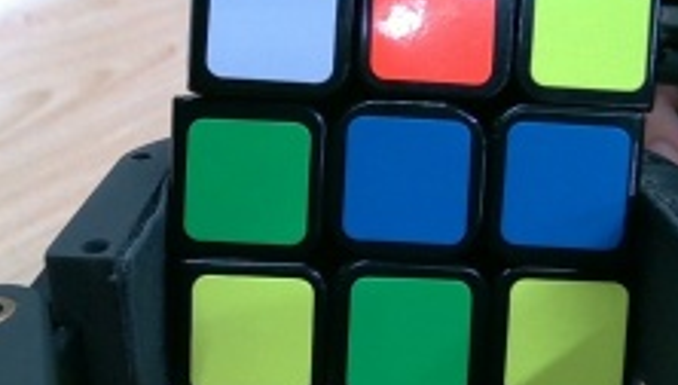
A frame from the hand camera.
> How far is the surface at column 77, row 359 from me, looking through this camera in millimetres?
Approximately 73 mm
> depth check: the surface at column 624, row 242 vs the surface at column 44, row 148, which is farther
The surface at column 44, row 148
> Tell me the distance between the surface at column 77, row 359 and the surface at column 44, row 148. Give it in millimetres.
Approximately 227 mm
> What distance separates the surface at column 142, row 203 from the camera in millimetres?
Approximately 83 mm
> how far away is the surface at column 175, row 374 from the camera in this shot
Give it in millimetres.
Approximately 88 mm
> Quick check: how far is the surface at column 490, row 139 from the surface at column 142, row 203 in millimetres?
Approximately 46 mm
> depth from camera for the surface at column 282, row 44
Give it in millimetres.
Approximately 85 mm
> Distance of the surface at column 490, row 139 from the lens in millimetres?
Approximately 87 mm
